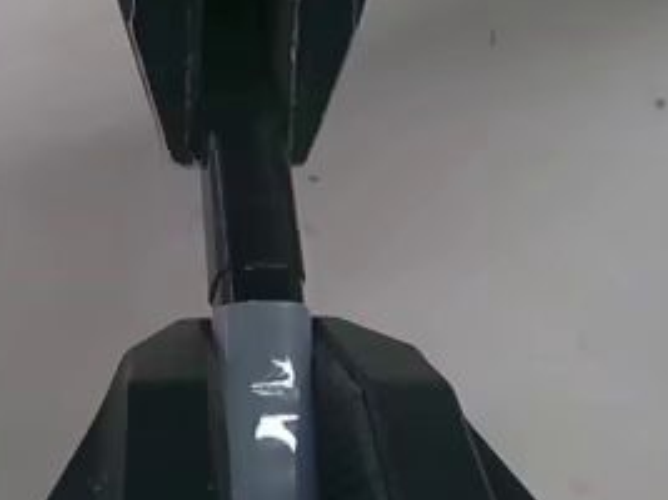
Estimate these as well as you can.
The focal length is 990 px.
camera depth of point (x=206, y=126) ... 4.2 in
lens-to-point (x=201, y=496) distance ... 2.6 in
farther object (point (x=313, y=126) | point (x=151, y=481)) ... point (x=313, y=126)
